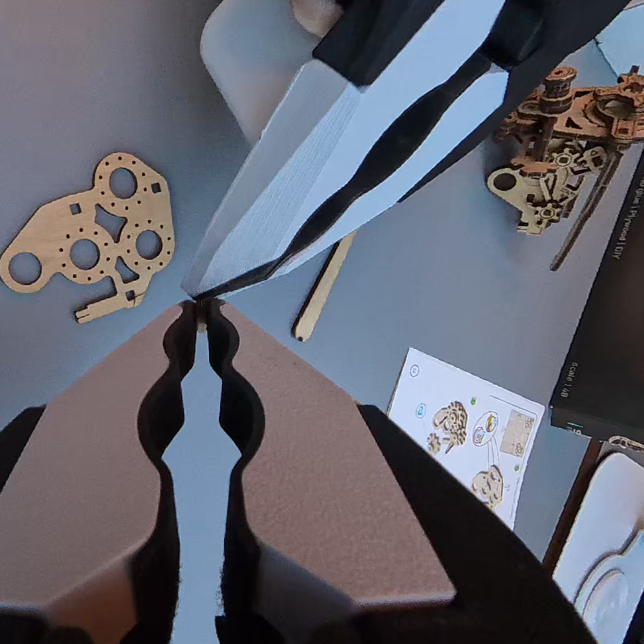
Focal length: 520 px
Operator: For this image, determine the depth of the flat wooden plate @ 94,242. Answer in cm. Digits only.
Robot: 16.6
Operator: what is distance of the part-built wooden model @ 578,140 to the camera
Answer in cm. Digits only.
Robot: 27.5
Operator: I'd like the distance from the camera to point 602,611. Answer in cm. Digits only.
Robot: 45.8
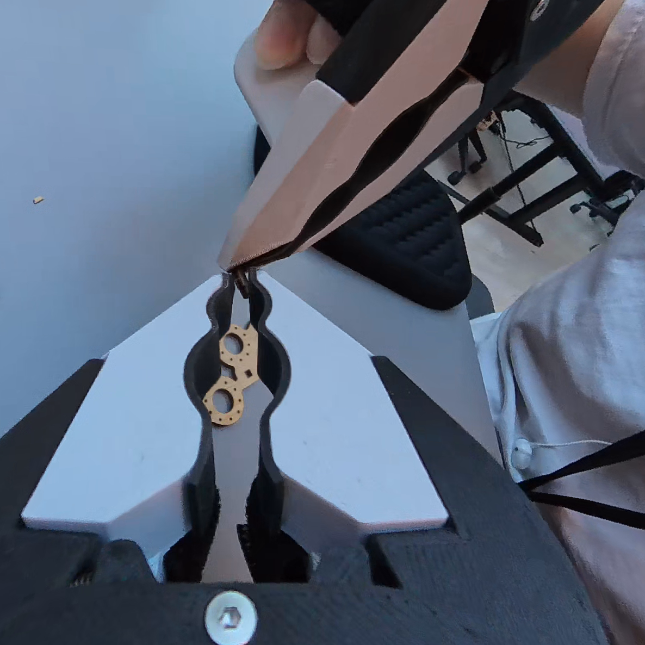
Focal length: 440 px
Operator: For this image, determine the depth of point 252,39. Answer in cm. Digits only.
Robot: 13.8
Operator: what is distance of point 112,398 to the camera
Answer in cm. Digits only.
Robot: 8.0
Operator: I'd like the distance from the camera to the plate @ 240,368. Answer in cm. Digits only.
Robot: 19.0
